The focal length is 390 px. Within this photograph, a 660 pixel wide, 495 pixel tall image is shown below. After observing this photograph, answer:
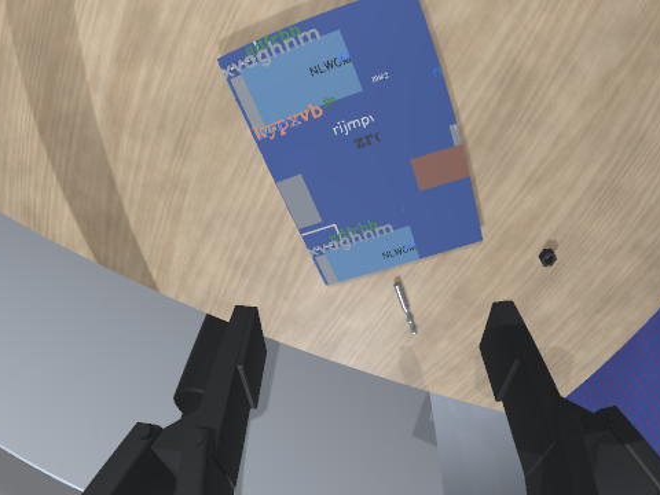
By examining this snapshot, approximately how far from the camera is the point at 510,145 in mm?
297

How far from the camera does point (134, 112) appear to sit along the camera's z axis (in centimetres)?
29.7

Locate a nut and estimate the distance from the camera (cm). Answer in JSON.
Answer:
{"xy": [549, 260], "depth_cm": 35.3}

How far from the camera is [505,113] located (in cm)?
28.3

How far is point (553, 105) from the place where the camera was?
0.900ft

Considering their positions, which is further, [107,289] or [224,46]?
[107,289]

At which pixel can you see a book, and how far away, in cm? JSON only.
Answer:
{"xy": [359, 136], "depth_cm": 29.4}

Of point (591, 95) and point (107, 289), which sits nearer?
point (591, 95)

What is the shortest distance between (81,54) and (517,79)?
1.216ft

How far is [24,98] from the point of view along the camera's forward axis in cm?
28.5

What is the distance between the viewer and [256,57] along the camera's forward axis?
263 millimetres

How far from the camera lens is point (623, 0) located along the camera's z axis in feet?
0.701

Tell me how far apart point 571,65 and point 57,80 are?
1.487ft

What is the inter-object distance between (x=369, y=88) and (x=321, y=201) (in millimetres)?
102

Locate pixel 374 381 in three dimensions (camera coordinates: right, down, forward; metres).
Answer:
(0.098, 0.296, 0.823)

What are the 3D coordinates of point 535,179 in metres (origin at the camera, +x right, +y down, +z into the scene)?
(0.184, -0.061, 0.312)

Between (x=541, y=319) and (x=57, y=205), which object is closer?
(x=57, y=205)

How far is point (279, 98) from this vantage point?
280 mm

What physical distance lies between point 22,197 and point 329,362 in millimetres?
656
